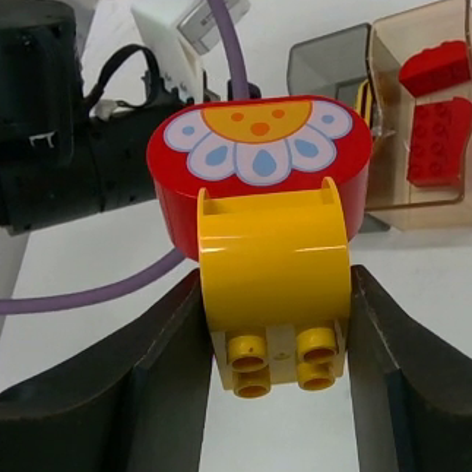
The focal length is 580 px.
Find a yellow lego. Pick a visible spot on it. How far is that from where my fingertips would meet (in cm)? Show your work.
Where the fingertips would meet: at (282, 279), depth: about 14.9 cm
Yellow lego: at (275, 265), depth: about 12.6 cm
Forward = object depth - fingertip depth = 12.6 - 14.9 = -2.3 cm
Right of the fingertips: about -0.1 cm
Down from the fingertips: about -0.6 cm
Total distance = sqrt(forward^2 + right^2 + down^2) = sqrt((-2.3)^2 + (-0.1)^2 + (-0.6)^2) = 2.4 cm
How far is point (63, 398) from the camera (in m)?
0.071
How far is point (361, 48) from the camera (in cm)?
48.4
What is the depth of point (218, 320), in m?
0.128
